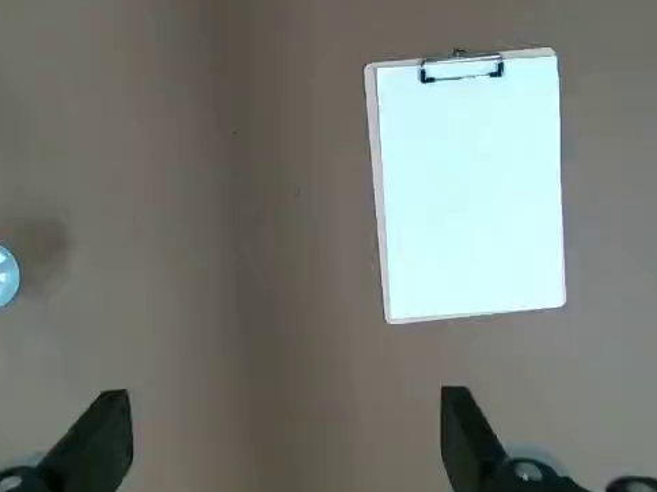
true length of the clipboard at (463, 124): 31.3cm.
estimated width of the clipboard at (463, 124): 21.7cm.
